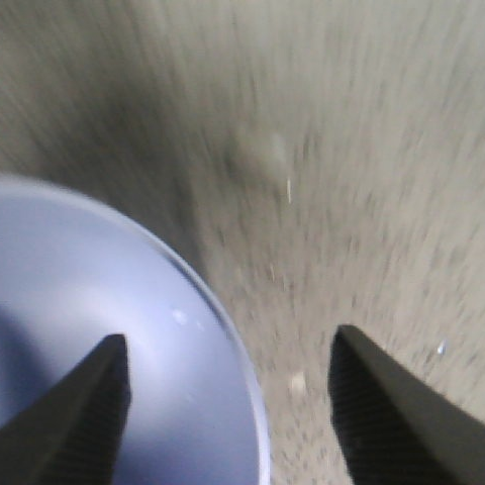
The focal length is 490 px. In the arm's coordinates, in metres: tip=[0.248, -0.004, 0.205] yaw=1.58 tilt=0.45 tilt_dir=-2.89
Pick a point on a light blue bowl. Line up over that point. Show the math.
Light blue bowl: at (25, 270)
Spot straight below the gripper: (243, 353)
Error right in the image ~ -0.072 m
Error up in the image ~ 0.025 m
Image right, in the arm's axes = (cos(yaw), sin(yaw)) = (cos(1.58), sin(1.58)) = (-0.009, 1.000)
Image up, in the arm's axes = (-sin(yaw), cos(yaw)) = (-1.000, -0.009)
Move = error right * image right + error up * image up = -0.072 * (-0.009, 1.000) + 0.025 * (-1.000, -0.009) = (-0.024, -0.072) m
Goal = tip + move = (0.248, -0.004) + (-0.024, -0.072) = (0.224, -0.076) m
Length of the move = sqrt((-0.024)**2 + (-0.072)**2) = 0.076 m
Already lined up (within 0.02 m)? 0.076 >= 0.02, so no
